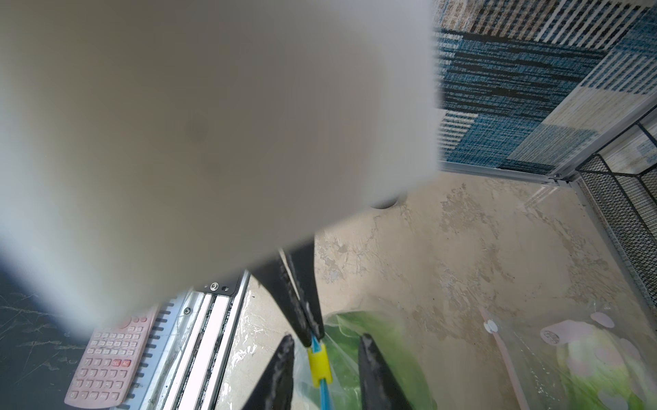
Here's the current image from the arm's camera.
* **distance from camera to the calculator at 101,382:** 31.4 centimetres
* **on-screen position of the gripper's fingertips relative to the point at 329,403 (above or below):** above
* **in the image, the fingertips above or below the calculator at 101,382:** above
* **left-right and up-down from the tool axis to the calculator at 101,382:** 30.7 centimetres left and 25.7 centimetres down
